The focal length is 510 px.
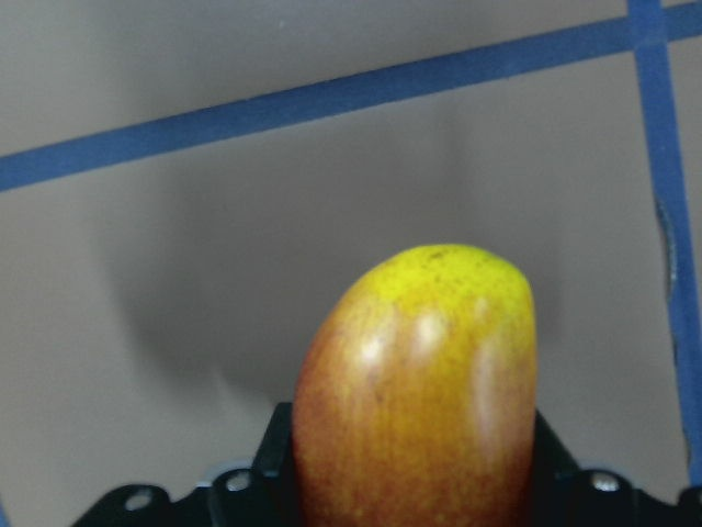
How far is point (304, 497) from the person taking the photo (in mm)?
124

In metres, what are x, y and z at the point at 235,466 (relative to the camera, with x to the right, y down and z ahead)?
(-0.027, 0.044, 0.111)

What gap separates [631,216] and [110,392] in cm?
18.2

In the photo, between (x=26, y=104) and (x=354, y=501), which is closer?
(x=354, y=501)

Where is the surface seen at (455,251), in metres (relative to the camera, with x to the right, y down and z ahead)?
(0.026, -0.003, 0.137)

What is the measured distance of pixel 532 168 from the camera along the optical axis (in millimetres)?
163

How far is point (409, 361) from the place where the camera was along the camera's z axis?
0.12 m

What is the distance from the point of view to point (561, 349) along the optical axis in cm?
17.5

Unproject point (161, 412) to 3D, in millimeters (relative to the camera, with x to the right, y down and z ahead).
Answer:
(-67, 51, 173)

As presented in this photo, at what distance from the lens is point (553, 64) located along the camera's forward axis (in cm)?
15.8

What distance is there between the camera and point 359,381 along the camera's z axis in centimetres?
12.1

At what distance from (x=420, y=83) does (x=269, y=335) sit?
9.3 centimetres

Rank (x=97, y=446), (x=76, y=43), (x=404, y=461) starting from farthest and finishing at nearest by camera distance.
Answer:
(x=97, y=446)
(x=76, y=43)
(x=404, y=461)

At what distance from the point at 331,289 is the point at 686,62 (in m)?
0.13

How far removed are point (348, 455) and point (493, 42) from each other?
0.12m

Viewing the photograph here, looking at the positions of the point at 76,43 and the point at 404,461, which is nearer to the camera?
the point at 404,461

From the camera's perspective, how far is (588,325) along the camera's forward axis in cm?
17.4

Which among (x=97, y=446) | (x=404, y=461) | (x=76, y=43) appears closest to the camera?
(x=404, y=461)

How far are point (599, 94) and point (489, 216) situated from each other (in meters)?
0.05

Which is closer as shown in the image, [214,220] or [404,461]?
[404,461]

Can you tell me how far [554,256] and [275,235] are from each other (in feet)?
0.30

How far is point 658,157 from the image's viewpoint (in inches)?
6.47

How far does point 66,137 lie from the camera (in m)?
0.16
